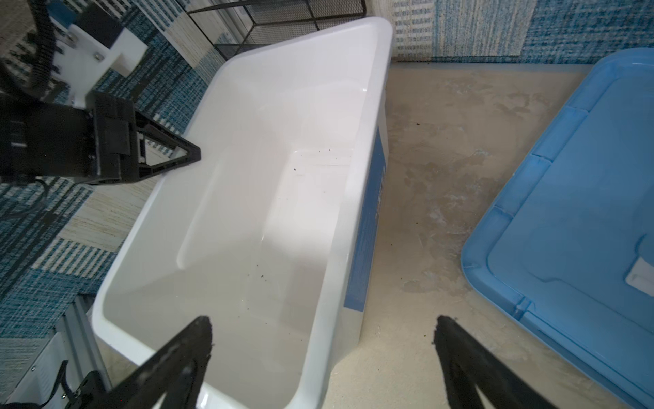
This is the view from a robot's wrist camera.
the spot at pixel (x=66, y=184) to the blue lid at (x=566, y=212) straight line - 82.3cm
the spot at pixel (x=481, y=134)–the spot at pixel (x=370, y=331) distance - 28.4cm
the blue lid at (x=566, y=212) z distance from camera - 24.0cm
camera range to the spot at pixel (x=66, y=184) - 47.7cm
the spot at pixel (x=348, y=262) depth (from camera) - 14.1cm
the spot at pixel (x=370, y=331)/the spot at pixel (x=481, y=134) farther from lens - the spot at pixel (x=481, y=134)
